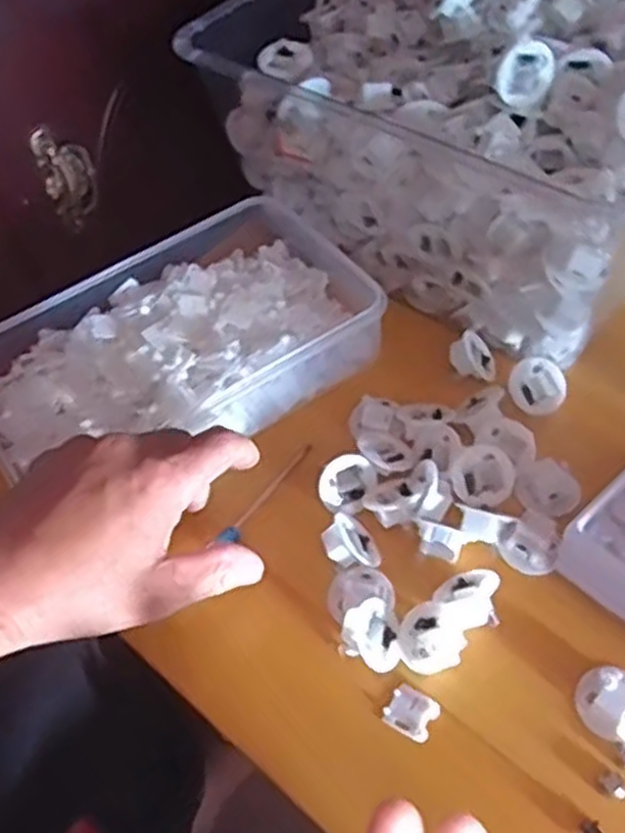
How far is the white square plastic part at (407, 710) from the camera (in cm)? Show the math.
Opposite edges: (382, 709), (428, 736)
Physical span ≈ 2.5 cm
Span in the image = √((428 − 382)² + (736 − 709)²) = 53 px
Focal length ≈ 810 px
Depth = focal length × physical span / span in the image = 810 × 2.5 / 53 = 38.2 cm
